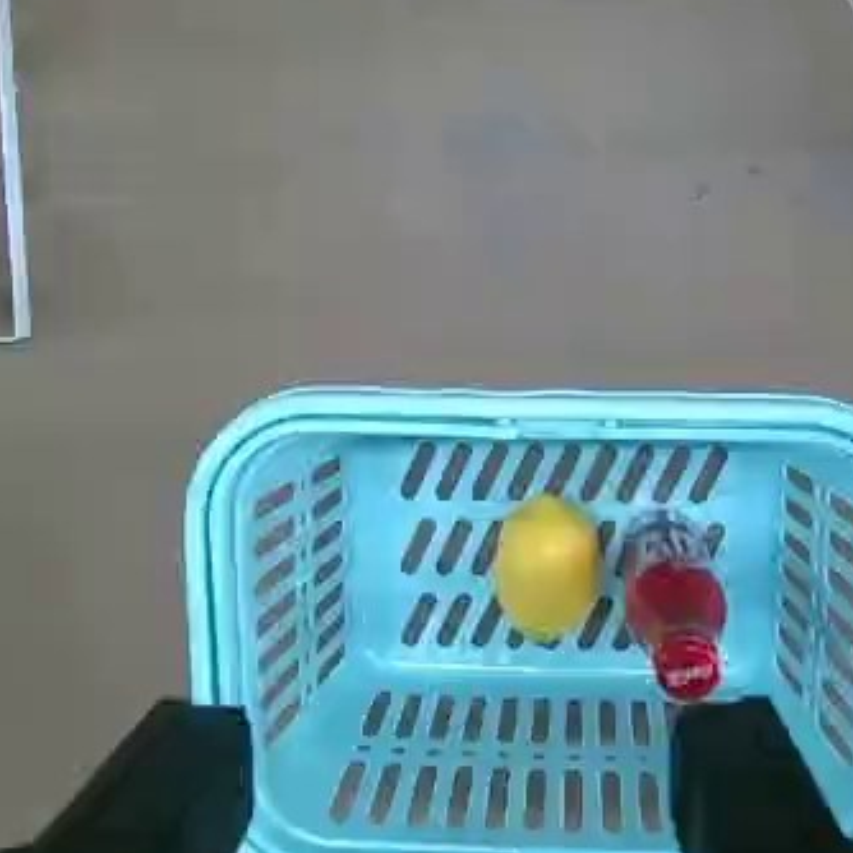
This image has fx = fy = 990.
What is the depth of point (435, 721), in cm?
57.1
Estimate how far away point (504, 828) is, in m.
0.473
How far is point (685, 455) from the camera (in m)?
0.592
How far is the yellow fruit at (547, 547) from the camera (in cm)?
56.1
